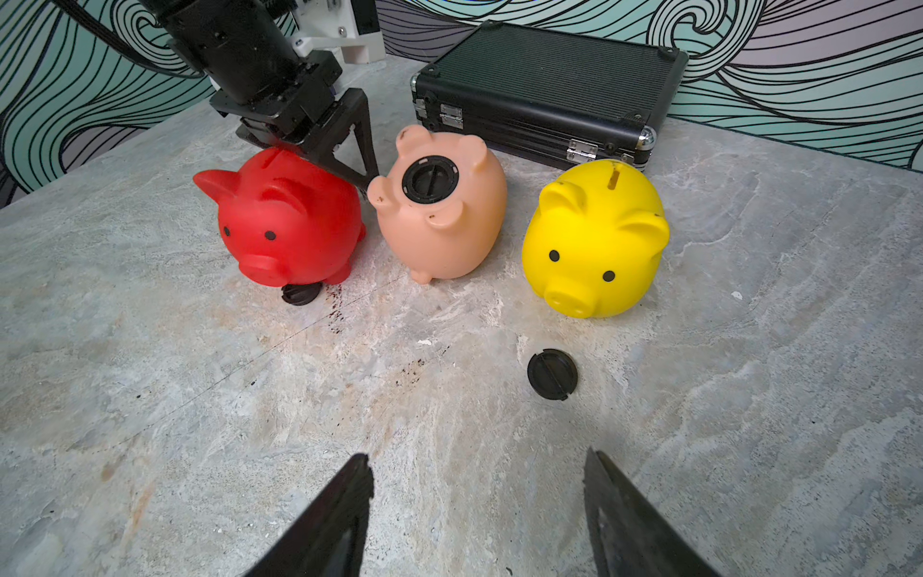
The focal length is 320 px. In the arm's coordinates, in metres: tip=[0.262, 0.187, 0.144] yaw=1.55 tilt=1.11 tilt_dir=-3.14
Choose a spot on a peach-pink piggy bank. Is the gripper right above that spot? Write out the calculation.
Peach-pink piggy bank: at (437, 201)
Going straight down, the gripper lands at: (479, 512)
Gap right in the image ~ -0.028 m
Gap up in the image ~ 0.172 m
Image right, in the arm's axes = (cos(yaw), sin(yaw)) = (cos(1.55), sin(1.55)) = (0.021, 1.000)
Image up, in the arm's axes = (-sin(yaw), cos(yaw)) = (-1.000, 0.021)
Move = gap right * image right + gap up * image up = -0.028 * (0.021, 1.000) + 0.172 * (-1.000, 0.021) = (-0.173, -0.024) m
Goal = tip + move = (0.262, 0.187) + (-0.173, -0.024) = (0.089, 0.163) m
Length of the move = sqrt((-0.173)**2 + (-0.024)**2) = 0.175 m
Lined up (within 0.02 m)? 0.175 >= 0.02, so no
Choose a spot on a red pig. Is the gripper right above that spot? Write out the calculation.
Red pig: at (290, 217)
Going straight down, the gripper lands at: (479, 512)
Gap right in the image ~ -0.144 m
Gap up in the image ~ 0.171 m
Image right, in the arm's axes = (cos(yaw), sin(yaw)) = (cos(1.55), sin(1.55)) = (0.021, 1.000)
Image up, in the arm's axes = (-sin(yaw), cos(yaw)) = (-1.000, 0.021)
Move = gap right * image right + gap up * image up = -0.144 * (0.021, 1.000) + 0.171 * (-1.000, 0.021) = (-0.174, -0.140) m
Goal = tip + move = (0.262, 0.187) + (-0.174, -0.140) = (0.088, 0.047) m
Length of the move = sqrt((-0.174)**2 + (-0.140)**2) = 0.223 m
Lined up (within 0.02 m)? 0.223 >= 0.02, so no
